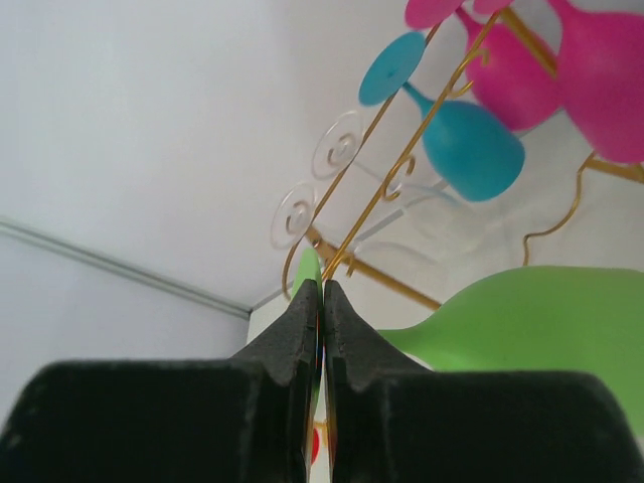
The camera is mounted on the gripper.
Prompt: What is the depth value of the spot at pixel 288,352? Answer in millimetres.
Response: 81 millimetres

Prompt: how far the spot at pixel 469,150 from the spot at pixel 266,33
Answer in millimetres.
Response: 345 millimetres

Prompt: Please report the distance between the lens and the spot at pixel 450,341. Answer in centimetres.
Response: 16.7 centimetres

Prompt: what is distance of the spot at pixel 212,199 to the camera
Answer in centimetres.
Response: 81.1 centimetres

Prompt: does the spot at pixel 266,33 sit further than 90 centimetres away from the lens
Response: no

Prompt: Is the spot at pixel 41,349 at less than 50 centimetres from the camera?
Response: no

